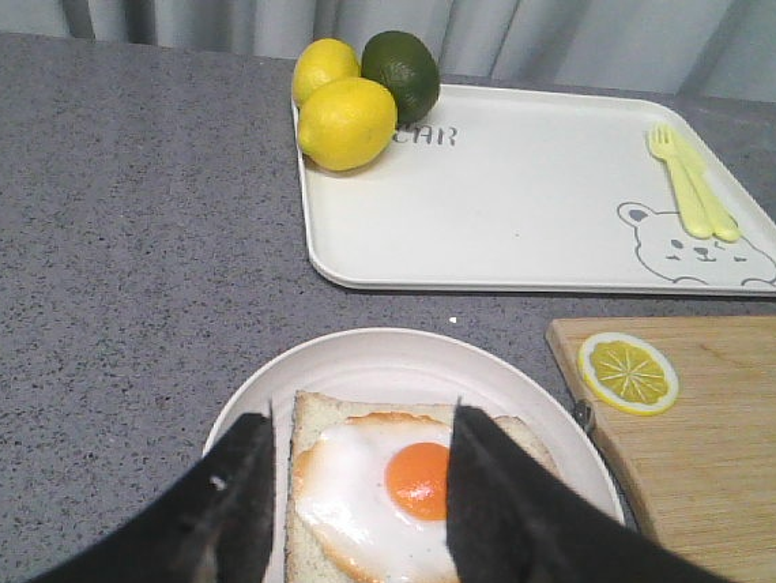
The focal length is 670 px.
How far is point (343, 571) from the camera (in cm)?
28.3
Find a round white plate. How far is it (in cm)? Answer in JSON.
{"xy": [383, 364], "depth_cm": 37.6}
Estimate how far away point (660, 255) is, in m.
0.501
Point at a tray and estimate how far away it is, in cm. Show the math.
Location: (516, 190)
Edges: (302, 185), (746, 192)
Size in pixels = √((746 − 302)² + (192 − 185)²) = 444 px
Real size ≈ 37.3 cm
Distance = focal length × real size / size in pixels = 670 × 37.3 / 444 = 56.3 cm
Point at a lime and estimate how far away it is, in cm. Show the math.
Location: (399, 61)
Edges: (374, 35), (430, 107)
Size in pixels = √((430 − 374)² + (107 − 35)²) = 91 px
Real size ≈ 7.5 cm
Distance = focal length × real size / size in pixels = 670 × 7.5 / 91 = 55.2 cm
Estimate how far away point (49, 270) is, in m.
0.403
